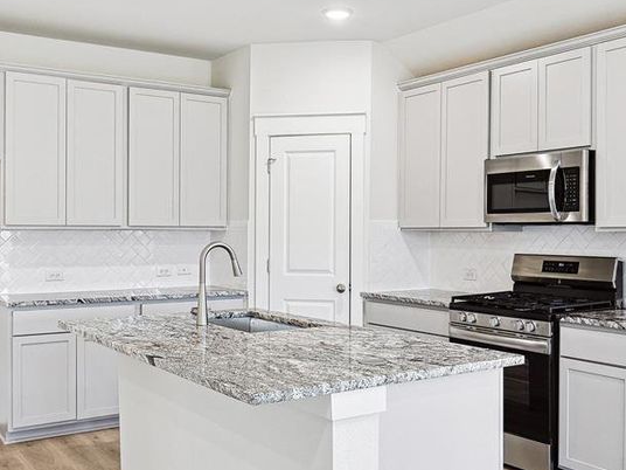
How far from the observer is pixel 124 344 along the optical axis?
2.63 m

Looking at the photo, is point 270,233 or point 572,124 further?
point 270,233

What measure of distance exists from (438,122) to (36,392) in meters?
3.06

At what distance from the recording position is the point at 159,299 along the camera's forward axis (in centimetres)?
489

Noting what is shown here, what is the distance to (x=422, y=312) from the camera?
14.7 ft

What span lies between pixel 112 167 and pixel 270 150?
1.10 m

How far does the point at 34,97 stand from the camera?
15.5 ft

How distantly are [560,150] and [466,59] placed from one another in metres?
1.16

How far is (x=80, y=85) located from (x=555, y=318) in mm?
3369

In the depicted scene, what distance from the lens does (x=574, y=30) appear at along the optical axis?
13.4 feet

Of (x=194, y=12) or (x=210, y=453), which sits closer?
(x=210, y=453)

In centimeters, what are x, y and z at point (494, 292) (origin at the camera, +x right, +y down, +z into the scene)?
(115, 37, 460)

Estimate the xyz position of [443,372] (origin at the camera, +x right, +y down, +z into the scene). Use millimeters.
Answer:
(396, 418, 2204)

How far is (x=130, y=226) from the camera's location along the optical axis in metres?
5.11

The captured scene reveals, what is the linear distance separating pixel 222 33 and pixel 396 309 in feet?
7.27

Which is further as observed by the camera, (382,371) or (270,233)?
(270,233)

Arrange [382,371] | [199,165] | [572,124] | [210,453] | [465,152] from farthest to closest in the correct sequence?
[199,165] → [465,152] → [572,124] → [210,453] → [382,371]

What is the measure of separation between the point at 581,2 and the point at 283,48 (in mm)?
2083

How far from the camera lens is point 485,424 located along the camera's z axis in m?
2.46

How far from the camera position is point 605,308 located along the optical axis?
3.86m

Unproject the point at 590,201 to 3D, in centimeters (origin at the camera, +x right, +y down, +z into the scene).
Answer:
(146, -17, 381)

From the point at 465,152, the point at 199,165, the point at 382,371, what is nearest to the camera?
the point at 382,371

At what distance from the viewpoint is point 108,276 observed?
208 inches
